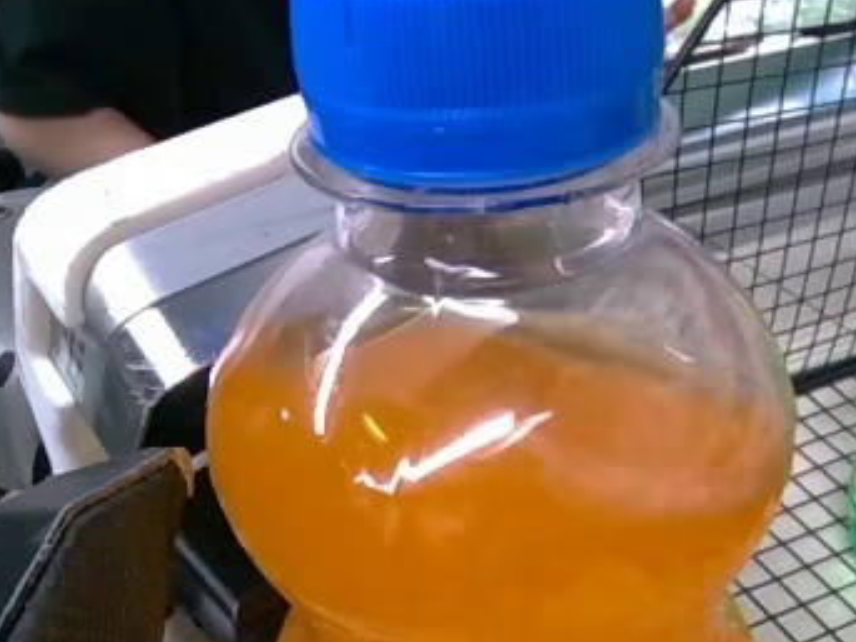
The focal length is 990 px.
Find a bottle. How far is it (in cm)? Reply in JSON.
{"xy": [502, 553], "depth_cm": 8.0}
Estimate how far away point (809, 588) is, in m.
0.32
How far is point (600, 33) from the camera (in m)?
0.07
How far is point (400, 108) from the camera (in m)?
0.07
